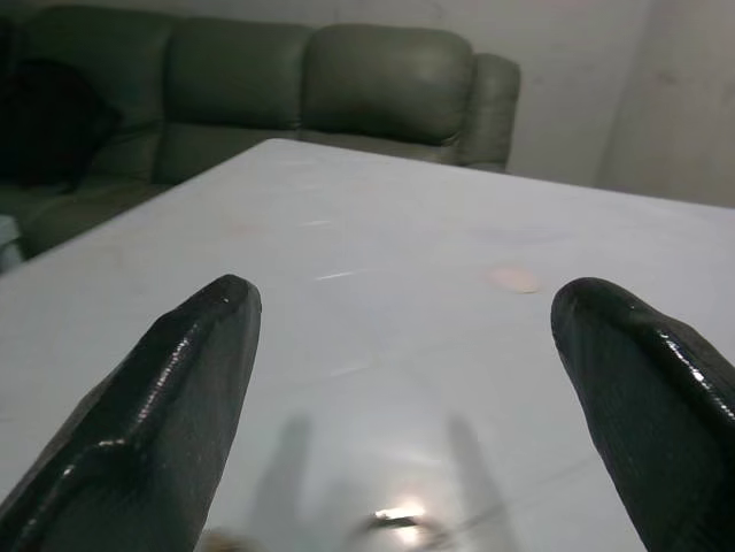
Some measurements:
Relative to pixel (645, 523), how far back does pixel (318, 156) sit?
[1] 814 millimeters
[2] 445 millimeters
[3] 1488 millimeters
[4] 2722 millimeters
1
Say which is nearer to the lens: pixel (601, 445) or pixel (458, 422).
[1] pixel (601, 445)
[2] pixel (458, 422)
1
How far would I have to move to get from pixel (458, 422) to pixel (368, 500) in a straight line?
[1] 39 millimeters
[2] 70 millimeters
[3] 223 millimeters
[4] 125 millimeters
2
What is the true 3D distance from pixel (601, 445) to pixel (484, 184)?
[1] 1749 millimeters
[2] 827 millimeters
2
